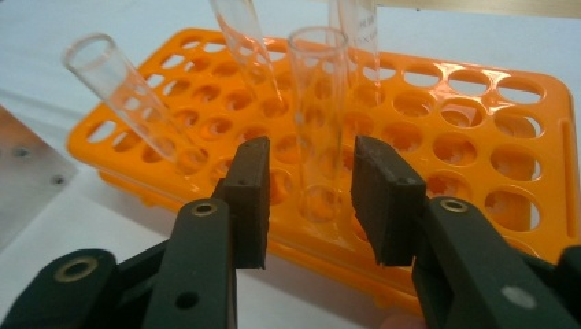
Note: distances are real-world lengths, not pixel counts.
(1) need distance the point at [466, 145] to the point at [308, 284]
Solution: 0.099 m.
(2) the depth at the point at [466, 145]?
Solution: 0.131 m.
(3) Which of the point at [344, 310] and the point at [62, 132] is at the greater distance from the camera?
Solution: The point at [62, 132].
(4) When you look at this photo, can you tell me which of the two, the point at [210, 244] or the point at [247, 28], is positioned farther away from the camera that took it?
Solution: The point at [247, 28].
